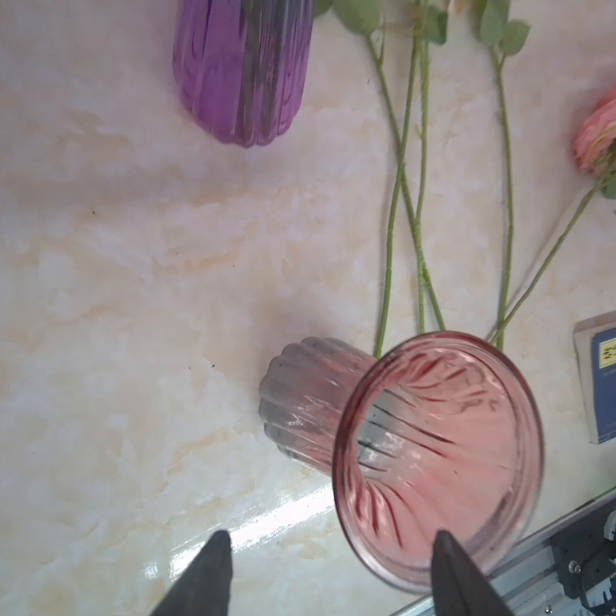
distance gripper fingertips→the purple vase at pixel [240, 40]? No need to be exact.
It's 29 centimetres.
